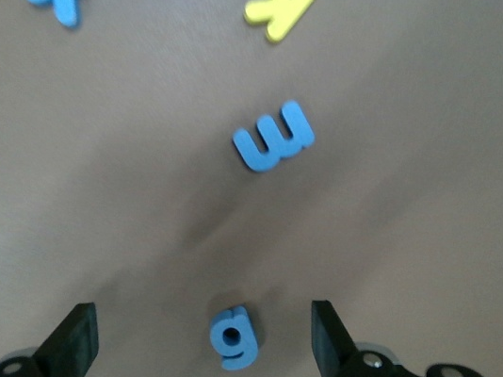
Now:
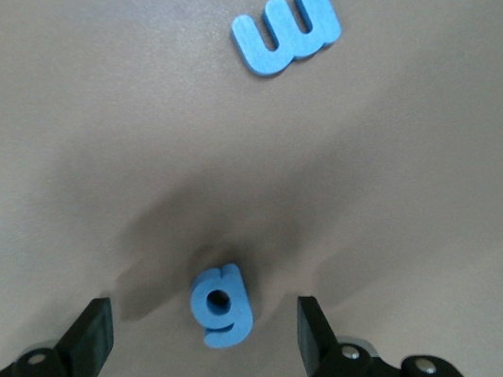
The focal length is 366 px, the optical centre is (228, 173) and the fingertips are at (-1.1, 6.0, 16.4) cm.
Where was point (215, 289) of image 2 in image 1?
[229, 327]
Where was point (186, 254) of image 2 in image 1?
[206, 299]
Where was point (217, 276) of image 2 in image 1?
[229, 316]
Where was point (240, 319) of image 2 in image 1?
[248, 348]
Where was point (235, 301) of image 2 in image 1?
[244, 334]
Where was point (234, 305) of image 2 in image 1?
[243, 338]
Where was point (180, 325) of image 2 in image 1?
[202, 354]
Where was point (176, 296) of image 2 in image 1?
[199, 332]
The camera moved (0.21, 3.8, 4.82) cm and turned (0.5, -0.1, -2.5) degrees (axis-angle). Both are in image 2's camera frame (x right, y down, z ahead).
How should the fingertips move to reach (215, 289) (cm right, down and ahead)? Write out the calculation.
Same point in image 1: (229, 327)
Lens distortion: small
Corrected for the turn = (229, 327) rotated by (-0.5, 0.1, 2.5) degrees = (223, 331)
Disparity in y = 331 - 289 = 42 px
Pixels from centre = 331 - 173 = 158 px
Depth = (focal length × move down - pixels from centre × move ahead) / disparity = (366 × 3.8 - 158 × 4.82) / 42 = (1390.8 - 761.56) / 42 = 629.24 / 42 = 15.0 cm
Right of the camera = (x - centre x) × depth / focal length = (215 - 228) × 15.0 / 366 = -0.5 cm
Down from the camera = (y - centre y) × depth / focal length = (289 - 173) × 15.0 / 366 = 4.8 cm
From the fingertips = (right, down, depth) - fingertips = (-0.5, 4.8, 15.0) - (-1.1, 6.0, 16.4) = (0.6, -1.2, -1.4) cm
Between the fingers? maybe
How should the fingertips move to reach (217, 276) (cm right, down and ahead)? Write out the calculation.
Same point in image 1: (229, 316)
Lens distortion: small
Corrected for the turn = (229, 316) rotated by (-0.5, 0.1, 2.5) degrees = (223, 320)
Disparity in y = 320 - 276 = 44 px
Pixels from centre = 320 - 173 = 147 px
Depth = (focal length × move down - pixels from centre × move ahead) / disparity = (366 × 3.8 - 147 × 4.82) / 44 = (1390.8 - 708.54) / 44 = 682.26 / 44 = 15.5 cm
Right of the camera = (x - centre x) × depth / focal length = (217 - 228) × 15.5 / 366 = -0.5 cm
Down from the camera = (y - centre y) × depth / focal length = (276 - 173) × 15.5 / 366 = 4.4 cm
From the fingertips = (right, down, depth) - fingertips = (-0.5, 4.4, 15.5) - (-1.1, 6.0, 16.4) = (0.6, -1.6, -0.9) cm
Between the fingers? maybe
